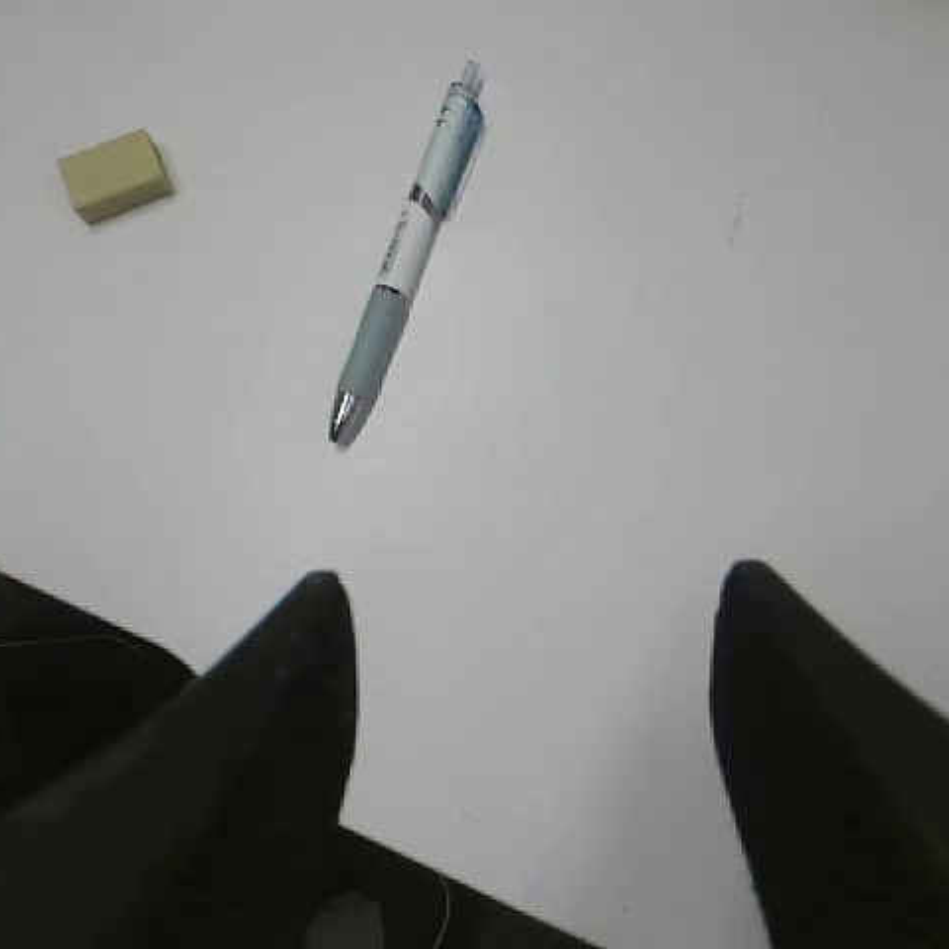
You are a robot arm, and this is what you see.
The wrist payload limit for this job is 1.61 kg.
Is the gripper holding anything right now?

No, the gripper is open and nothing is between its fingers.

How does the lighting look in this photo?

Dim and even, with soft shadows

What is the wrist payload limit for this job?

1.61 kg

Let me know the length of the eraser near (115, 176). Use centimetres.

3.4cm

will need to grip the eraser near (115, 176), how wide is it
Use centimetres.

2.3cm

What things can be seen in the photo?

A pen, a small yellowish block that looks like an eraser, a white surface, some dark material at the edge, and two black gripper fingers.

